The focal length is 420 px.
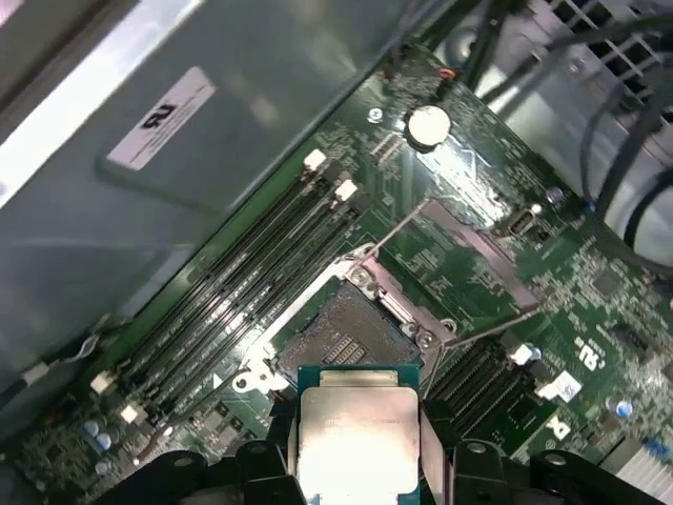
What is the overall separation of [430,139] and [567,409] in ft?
0.52

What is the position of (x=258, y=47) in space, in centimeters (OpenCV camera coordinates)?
(-2.2, -5.8, 11.4)

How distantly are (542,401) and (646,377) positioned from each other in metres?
0.06

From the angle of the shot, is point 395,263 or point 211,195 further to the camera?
point 395,263

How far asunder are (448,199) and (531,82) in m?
0.09

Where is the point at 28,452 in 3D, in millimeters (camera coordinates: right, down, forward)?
(-162, 103, 217)

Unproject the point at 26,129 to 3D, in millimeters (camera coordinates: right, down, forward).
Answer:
(-50, -20, 66)

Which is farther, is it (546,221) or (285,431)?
(546,221)

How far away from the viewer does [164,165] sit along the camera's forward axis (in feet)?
0.40

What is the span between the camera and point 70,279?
0.444 feet

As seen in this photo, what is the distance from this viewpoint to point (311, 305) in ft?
0.70

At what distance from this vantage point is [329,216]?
0.695 ft

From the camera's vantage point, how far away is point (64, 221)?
0.342ft

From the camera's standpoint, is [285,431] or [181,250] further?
[181,250]

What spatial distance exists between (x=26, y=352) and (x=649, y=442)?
29.4cm

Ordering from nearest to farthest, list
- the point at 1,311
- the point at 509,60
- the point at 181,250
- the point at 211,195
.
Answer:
the point at 1,311 < the point at 211,195 < the point at 181,250 < the point at 509,60

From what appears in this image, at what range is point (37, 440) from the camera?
0.22 m

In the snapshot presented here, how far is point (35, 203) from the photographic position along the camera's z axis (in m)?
0.09

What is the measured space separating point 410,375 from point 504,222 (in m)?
0.10

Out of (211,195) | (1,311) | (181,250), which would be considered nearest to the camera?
(1,311)

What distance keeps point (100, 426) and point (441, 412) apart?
181 millimetres

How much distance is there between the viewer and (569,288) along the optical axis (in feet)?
0.71

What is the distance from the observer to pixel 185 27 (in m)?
0.08
